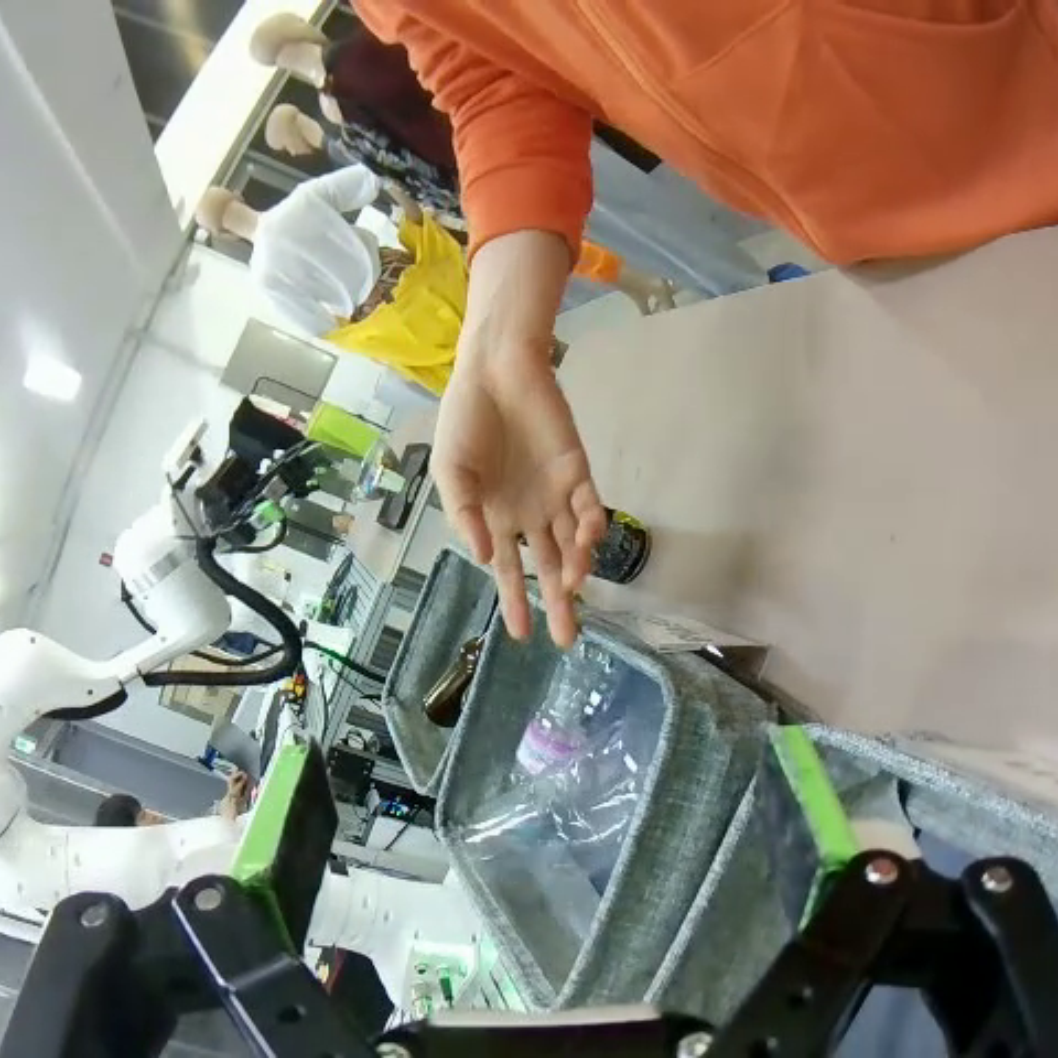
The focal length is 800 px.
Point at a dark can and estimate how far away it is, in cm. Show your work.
Location: (631, 534)
Edges: (612, 580), (632, 517)
Span in the image = sqrt((632 - 612)^2 + (580 - 517)^2) = 66 px
Physical span: about 5.7 cm
Depth = focal length * physical span / span in the image = 800 * 5.7 / 66 = 69.1 cm
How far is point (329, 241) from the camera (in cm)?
227.7
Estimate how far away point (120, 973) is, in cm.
8.4
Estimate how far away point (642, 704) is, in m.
0.586
